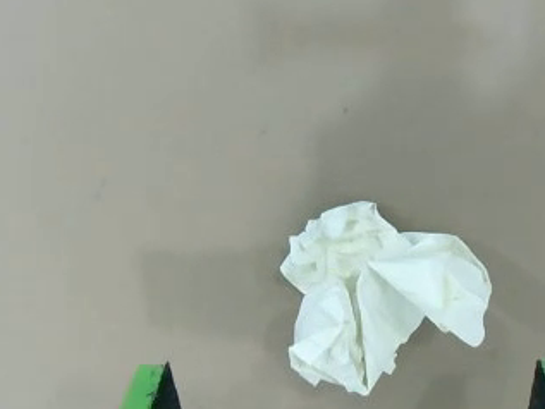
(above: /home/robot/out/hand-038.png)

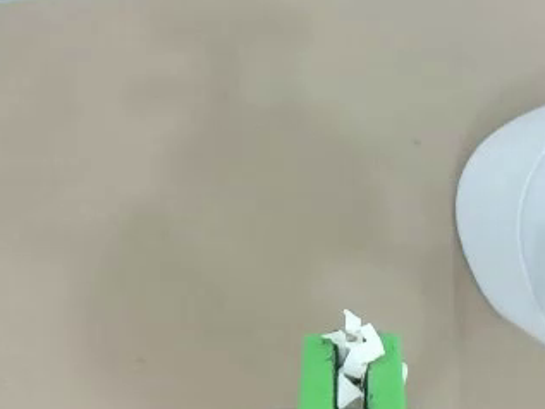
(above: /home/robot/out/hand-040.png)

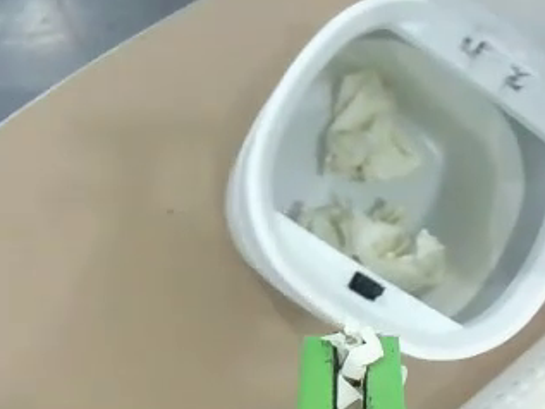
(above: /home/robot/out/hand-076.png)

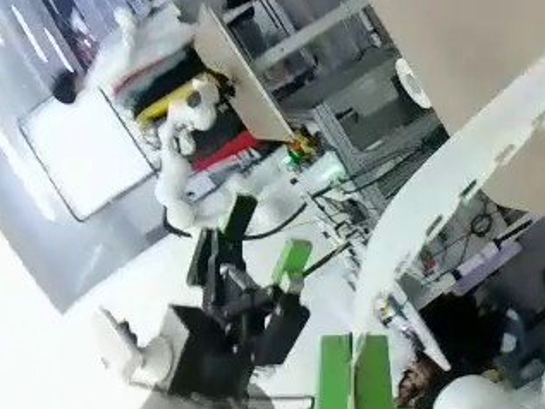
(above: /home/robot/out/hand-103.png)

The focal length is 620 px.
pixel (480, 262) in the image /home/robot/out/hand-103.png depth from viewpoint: 2862 mm
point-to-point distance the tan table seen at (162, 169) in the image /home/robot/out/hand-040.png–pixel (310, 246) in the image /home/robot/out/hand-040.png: 91 mm
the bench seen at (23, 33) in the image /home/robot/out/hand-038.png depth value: 190 mm
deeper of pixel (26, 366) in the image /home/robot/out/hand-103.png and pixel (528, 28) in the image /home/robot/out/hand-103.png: pixel (26, 366) in the image /home/robot/out/hand-103.png
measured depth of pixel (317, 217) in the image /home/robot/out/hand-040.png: 341 mm
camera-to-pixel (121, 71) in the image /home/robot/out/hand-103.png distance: 3890 mm
